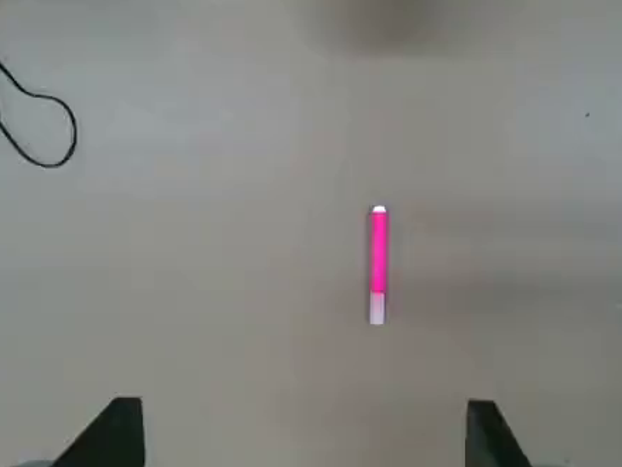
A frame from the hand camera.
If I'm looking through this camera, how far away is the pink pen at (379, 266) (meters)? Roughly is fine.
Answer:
0.61 m.
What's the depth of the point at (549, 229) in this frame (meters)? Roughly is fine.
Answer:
0.60 m.
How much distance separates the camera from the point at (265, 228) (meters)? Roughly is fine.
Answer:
0.61 m.
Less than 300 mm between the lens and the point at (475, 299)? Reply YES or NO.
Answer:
NO.
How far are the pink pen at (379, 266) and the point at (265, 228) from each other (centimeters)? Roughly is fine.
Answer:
13 cm.
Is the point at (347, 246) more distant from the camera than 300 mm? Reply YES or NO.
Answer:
YES.
